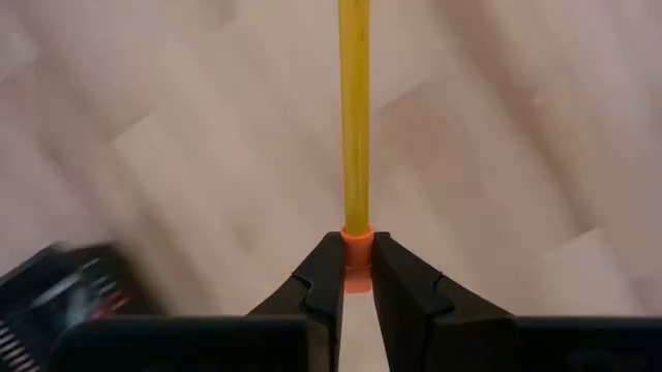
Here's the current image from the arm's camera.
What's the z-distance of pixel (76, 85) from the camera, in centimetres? Roughly 24.5 cm.
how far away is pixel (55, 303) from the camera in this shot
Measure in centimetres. The depth is 25.5 cm.
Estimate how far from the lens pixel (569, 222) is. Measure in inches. Around 9.3 in.
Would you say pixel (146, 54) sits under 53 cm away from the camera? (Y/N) Y
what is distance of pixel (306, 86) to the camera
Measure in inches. About 9.1 in from the camera.
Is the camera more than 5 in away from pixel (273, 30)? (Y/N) Y
